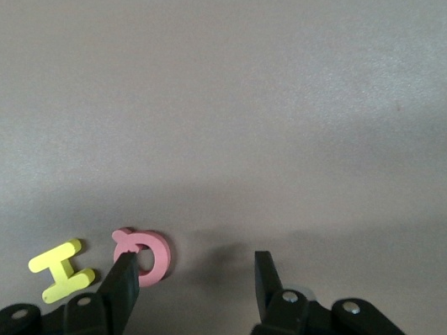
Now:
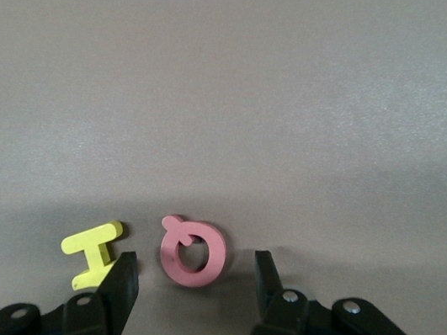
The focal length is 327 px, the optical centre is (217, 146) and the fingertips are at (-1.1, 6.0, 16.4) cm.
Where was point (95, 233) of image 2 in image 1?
[57, 251]
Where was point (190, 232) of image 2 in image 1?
[136, 241]
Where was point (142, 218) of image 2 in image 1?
[97, 233]
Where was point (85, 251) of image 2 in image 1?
[50, 268]
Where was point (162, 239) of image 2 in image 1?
[114, 250]
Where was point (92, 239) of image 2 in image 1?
[55, 257]
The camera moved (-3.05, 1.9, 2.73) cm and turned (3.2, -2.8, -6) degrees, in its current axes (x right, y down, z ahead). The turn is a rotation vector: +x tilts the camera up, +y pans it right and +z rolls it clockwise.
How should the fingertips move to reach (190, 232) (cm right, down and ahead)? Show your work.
Same point in image 1: (136, 241)
Lens distortion: small
With the camera's turn undone = (136, 241) rotated by (-3.2, 2.8, 6) degrees = (141, 252)
Disparity in x = 141 - 190 = -49 px
Pixels from centre = 141 - 217 = -76 px
Depth = (focal length × move right - pixels from centre × move ahead) / disparity = (327 × (-3.05) - (-76) × 2.73) / (-49) = (-997.35 - (-207.48)) / (-49) = -789.87 / (-49) = 16.1 cm
Right of the camera = (x - centre x) × depth / focal length = (190 - 217) × 16.1 / 327 = -1.3 cm
Down from the camera = (y - centre y) × depth / focal length = (232 - 146) × 16.1 / 327 = 4.2 cm
From the fingertips = (right, down, depth) - fingertips = (-1.3, 4.2, 16.1) - (-1.1, 6.0, 16.4) = (-0.2, -1.8, -0.3) cm
Between the fingers? maybe
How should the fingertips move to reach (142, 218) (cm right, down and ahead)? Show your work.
Same point in image 1: (97, 233)
Lens distortion: small
With the camera's turn undone = (97, 233) rotated by (-3.2, 2.8, 6) degrees = (104, 239)
Disparity in x = 104 - 142 = -38 px
Pixels from centre = 104 - 217 = -113 px
Depth = (focal length × move right - pixels from centre × move ahead) / disparity = (327 × (-3.05) - (-113) × 2.73) / (-38) = (-997.35 - (-308.49)) / (-38) = -688.86 / (-38) = 18.1 cm
Right of the camera = (x - centre x) × depth / focal length = (142 - 217) × 18.1 / 327 = -4.2 cm
Down from the camera = (y - centre y) × depth / focal length = (218 - 146) × 18.1 / 327 = 4.0 cm
From the fingertips = (right, down, depth) - fingertips = (-4.2, 4.0, 18.1) - (-1.1, 6.0, 16.4) = (-3.1, -2.0, 1.7) cm
Between the fingers? no
